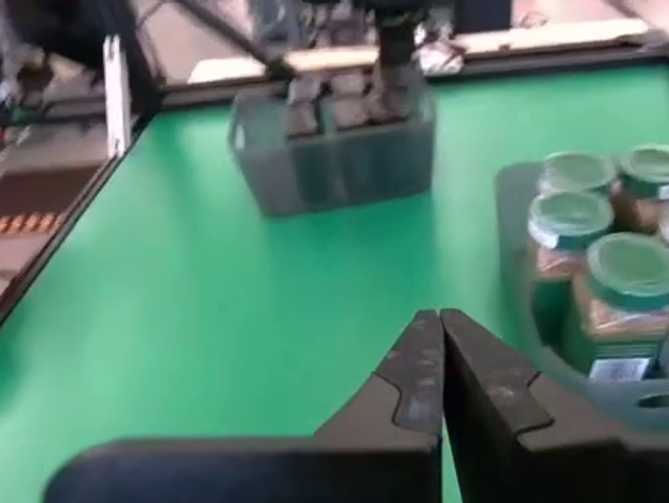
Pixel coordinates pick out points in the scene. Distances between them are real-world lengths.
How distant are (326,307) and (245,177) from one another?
0.160m

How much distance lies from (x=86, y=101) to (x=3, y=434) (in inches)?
22.23

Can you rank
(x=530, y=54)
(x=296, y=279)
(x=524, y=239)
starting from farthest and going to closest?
(x=530, y=54) > (x=296, y=279) > (x=524, y=239)

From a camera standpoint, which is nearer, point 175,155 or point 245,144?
point 245,144

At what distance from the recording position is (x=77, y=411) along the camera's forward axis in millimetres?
366

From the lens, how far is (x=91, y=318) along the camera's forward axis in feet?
1.433

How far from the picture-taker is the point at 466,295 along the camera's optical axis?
0.384 metres

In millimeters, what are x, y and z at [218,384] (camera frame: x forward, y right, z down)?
(361, -81, 94)

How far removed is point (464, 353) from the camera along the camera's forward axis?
0.266ft

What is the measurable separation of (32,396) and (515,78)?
2.102 feet

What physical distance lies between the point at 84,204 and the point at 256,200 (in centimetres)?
21.9

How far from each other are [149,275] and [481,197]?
0.319 meters

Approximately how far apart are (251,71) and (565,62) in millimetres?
469

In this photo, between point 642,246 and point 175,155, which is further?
point 175,155

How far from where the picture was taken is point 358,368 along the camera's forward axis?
0.349 meters

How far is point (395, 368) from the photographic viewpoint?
76mm

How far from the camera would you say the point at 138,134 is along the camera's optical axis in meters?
0.707

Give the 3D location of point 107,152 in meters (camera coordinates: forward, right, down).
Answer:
(0.682, -0.294, -0.129)

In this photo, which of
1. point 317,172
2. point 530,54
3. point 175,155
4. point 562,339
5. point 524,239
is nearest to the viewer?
point 562,339

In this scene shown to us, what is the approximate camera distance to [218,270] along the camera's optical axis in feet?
1.500

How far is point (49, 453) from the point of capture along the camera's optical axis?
13.54 inches

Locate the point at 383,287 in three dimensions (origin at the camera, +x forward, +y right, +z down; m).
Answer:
(0.405, 0.041, 0.030)

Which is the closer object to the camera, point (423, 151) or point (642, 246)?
point (642, 246)
